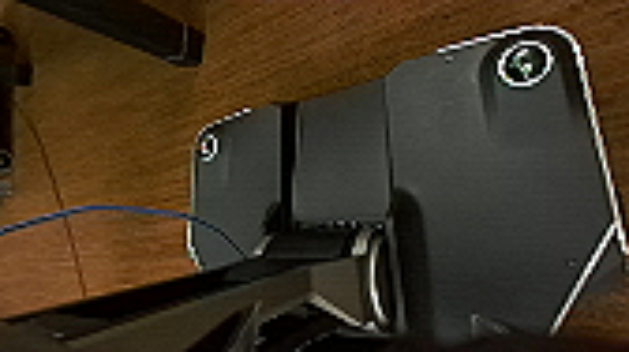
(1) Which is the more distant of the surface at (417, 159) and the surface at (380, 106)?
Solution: the surface at (380, 106)
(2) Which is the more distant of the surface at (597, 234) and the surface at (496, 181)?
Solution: the surface at (496, 181)
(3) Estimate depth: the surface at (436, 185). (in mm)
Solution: 444 millimetres
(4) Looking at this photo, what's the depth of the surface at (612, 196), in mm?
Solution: 355 millimetres
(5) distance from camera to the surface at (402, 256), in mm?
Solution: 443 millimetres
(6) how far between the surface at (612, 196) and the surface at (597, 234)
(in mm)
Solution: 42 millimetres
